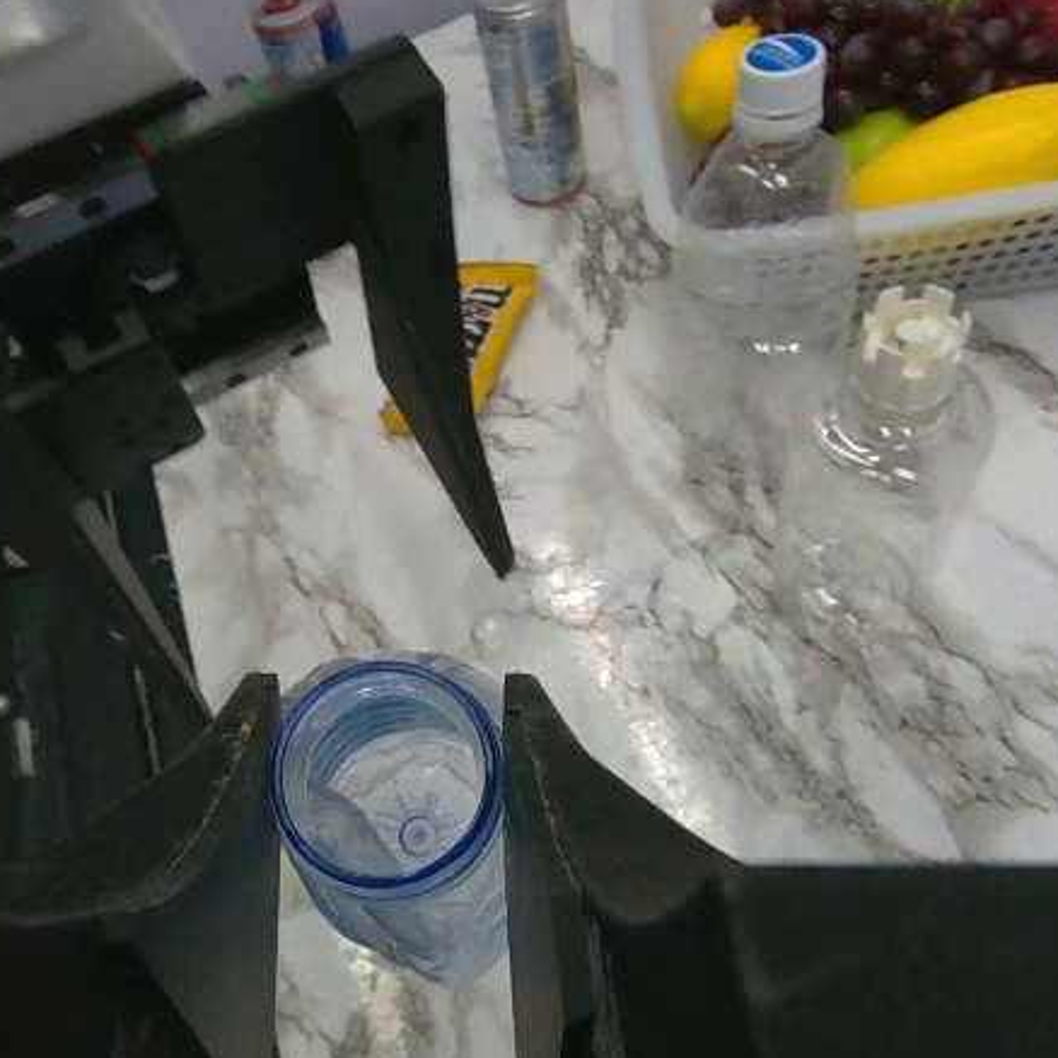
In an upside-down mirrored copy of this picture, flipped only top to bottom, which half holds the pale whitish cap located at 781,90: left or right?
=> right
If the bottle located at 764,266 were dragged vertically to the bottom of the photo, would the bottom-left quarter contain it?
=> no
